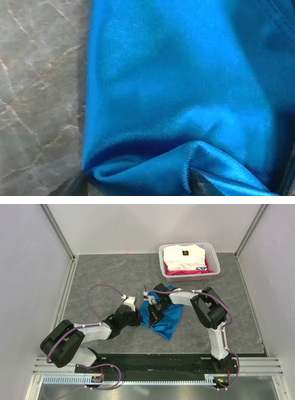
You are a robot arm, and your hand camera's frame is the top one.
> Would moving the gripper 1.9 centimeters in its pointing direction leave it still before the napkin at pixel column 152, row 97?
yes
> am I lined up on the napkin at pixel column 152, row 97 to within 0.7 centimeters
no
